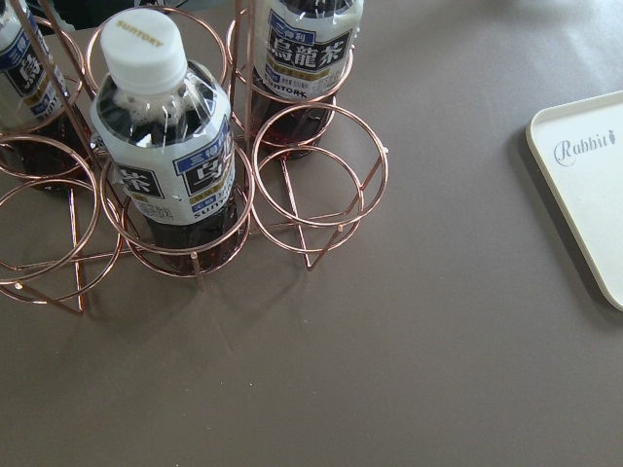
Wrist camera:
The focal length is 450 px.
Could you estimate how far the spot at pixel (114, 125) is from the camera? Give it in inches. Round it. 8in
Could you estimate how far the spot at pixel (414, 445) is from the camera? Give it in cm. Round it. 35cm
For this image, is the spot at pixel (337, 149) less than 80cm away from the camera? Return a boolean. True
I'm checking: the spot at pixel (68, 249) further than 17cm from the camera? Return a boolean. True
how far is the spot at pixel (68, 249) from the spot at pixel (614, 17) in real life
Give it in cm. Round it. 66cm
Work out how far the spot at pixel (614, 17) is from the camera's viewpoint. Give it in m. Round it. 0.55m
